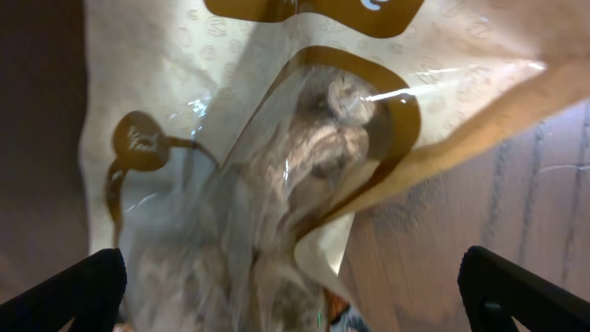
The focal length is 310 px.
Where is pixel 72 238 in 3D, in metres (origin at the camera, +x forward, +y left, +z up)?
(0.146, 0.107, -0.035)

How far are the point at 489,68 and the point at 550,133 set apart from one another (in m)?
0.07

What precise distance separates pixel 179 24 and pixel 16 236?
0.14 metres

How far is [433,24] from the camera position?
0.07 metres

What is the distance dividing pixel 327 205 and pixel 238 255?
3.3 cm

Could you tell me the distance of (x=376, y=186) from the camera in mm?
90

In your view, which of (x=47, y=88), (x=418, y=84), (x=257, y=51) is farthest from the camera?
(x=47, y=88)

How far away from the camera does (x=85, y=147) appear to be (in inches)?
4.85

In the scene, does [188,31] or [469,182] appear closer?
[188,31]

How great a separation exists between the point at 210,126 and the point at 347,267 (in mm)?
87

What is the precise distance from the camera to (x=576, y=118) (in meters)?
0.11

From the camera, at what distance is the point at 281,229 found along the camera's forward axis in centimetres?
9.0

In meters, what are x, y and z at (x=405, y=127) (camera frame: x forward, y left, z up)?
(0.076, -0.028, 0.010)

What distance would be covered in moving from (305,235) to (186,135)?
5.8 cm

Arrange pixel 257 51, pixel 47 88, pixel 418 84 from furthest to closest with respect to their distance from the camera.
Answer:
pixel 47 88 → pixel 257 51 → pixel 418 84

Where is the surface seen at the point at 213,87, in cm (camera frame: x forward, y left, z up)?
(10.5, 2.8, 2.7)

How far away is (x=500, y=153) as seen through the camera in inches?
4.57

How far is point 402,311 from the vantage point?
15.0 centimetres

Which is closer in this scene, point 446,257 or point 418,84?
point 418,84

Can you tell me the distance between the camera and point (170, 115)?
11.2 centimetres

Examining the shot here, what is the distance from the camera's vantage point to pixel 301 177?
8.3 centimetres

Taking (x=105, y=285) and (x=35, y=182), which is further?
(x=35, y=182)
